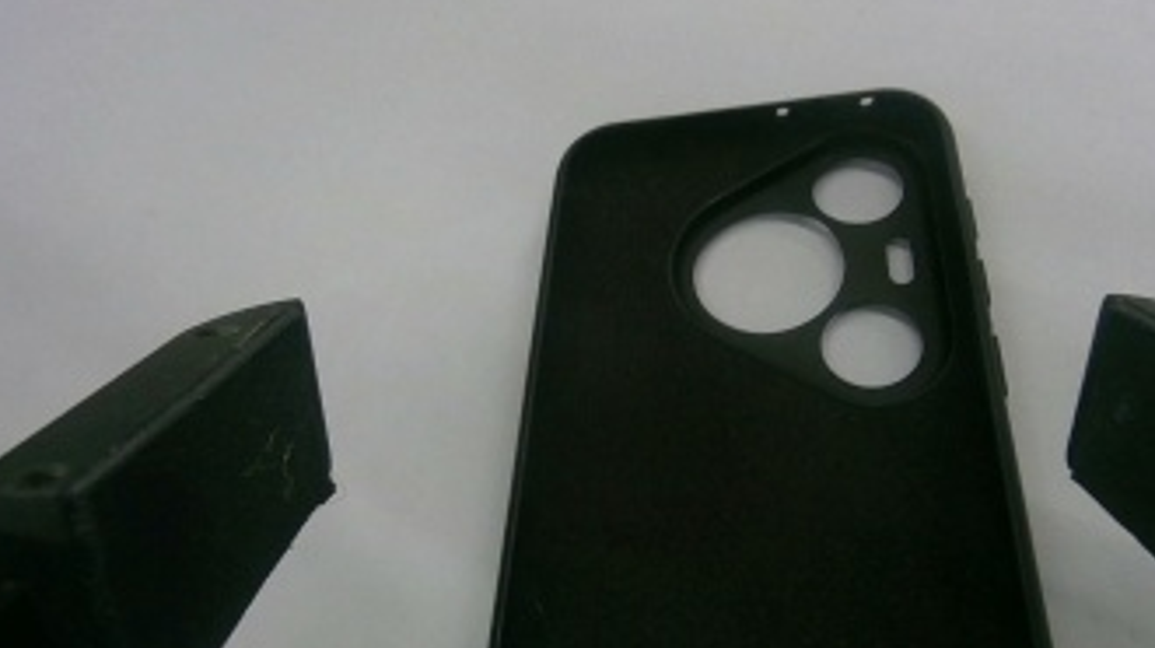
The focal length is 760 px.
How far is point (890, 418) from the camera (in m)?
0.125
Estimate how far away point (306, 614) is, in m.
0.131
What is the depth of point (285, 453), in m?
0.076
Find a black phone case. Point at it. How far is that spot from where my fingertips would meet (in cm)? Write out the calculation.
Where the fingertips would meet: pixel (703, 383), depth: about 11.2 cm
Black phone case: pixel (771, 593), depth: about 11.4 cm
Forward = object depth - fingertip depth = 11.4 - 11.2 = 0.2 cm
Right of the fingertips: about 1.0 cm
Down from the fingertips: about 3.2 cm
Distance = sqrt(forward^2 + right^2 + down^2) = sqrt(0.2^2 + 1.0^2 + 3.2^2) = 3.4 cm
